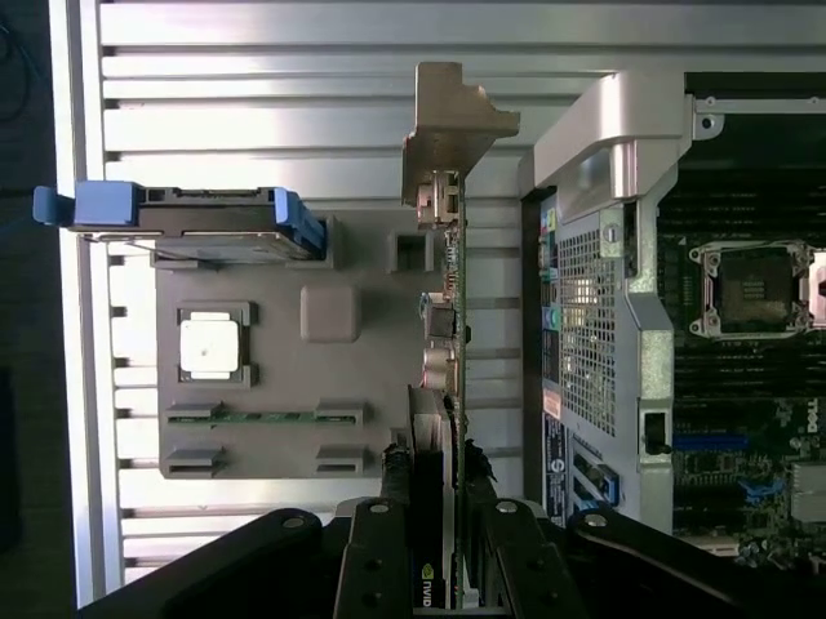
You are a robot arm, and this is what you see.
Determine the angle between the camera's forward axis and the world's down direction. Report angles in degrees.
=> 1
